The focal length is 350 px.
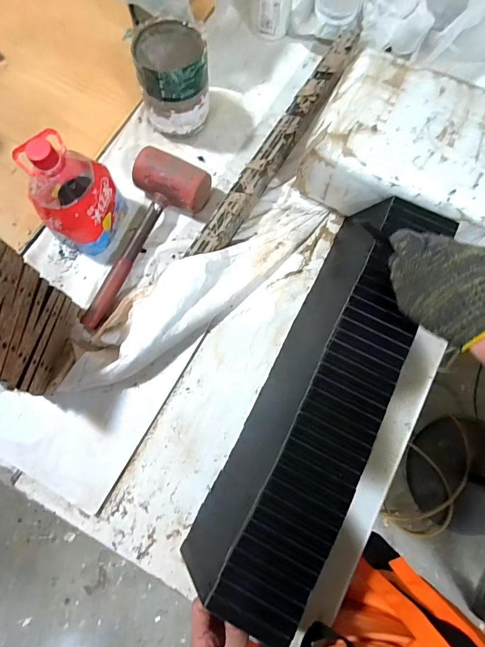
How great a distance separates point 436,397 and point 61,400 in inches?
52.01

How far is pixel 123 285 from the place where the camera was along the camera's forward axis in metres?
0.512

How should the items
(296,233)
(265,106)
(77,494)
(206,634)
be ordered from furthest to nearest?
(265,106) > (296,233) > (77,494) > (206,634)

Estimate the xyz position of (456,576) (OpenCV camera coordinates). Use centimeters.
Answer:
(71.6, 84.6, 117.9)

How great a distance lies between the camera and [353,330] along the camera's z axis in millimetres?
416

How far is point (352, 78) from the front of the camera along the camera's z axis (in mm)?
480

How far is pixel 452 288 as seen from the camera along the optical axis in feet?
1.092

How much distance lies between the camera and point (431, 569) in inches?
46.74

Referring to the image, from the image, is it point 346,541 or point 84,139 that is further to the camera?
point 84,139

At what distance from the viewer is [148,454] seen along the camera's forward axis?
0.466 m

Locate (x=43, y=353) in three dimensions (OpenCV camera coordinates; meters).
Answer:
(-0.255, 0.039, 0.451)

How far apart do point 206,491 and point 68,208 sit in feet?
1.308

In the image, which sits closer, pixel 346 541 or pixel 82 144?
pixel 346 541

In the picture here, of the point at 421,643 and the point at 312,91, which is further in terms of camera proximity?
the point at 312,91

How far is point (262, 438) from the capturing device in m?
0.481

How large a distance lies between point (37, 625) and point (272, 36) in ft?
5.556

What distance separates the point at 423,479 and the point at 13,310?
4.438 feet

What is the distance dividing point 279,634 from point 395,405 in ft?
0.990

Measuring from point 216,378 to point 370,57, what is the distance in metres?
0.494

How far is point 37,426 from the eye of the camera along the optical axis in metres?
0.470

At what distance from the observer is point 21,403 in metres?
0.474

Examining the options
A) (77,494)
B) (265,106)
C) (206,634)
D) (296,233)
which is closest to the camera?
(206,634)

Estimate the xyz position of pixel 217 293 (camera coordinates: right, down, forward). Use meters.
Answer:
(-0.036, -0.042, 0.500)
